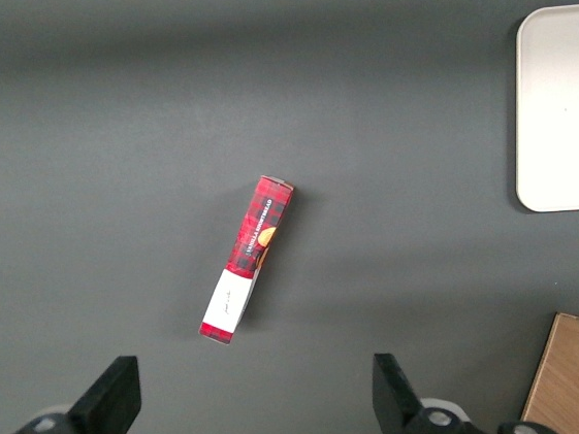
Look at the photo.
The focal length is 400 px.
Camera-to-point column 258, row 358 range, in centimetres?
57.1
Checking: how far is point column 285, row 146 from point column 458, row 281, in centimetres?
30.5
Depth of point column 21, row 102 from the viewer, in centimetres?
54.1
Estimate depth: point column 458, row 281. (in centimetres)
55.9
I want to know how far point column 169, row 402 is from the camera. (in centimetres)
58.2
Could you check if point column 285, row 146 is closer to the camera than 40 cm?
no
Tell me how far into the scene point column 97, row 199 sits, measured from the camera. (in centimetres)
55.3
